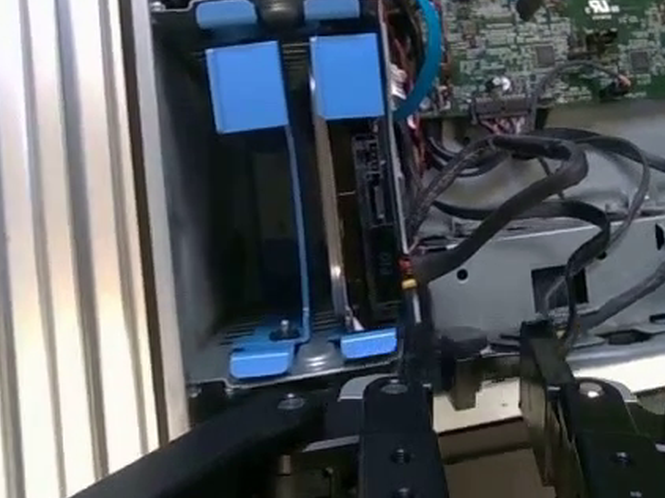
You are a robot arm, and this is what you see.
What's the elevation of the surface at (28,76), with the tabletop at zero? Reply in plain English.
It's 0.0 cm up.

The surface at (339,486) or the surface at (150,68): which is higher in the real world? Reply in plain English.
It's the surface at (339,486).

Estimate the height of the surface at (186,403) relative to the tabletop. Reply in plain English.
It's 16.1 cm up.

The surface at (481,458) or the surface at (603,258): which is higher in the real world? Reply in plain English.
The surface at (481,458) is higher.

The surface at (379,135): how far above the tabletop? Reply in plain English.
It's 14.6 cm up.

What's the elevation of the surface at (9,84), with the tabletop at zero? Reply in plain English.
It's 0.0 cm up.

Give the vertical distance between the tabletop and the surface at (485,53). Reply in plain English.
Its height is 1.6 cm.

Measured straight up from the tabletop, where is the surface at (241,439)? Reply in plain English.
Its height is 24.7 cm.

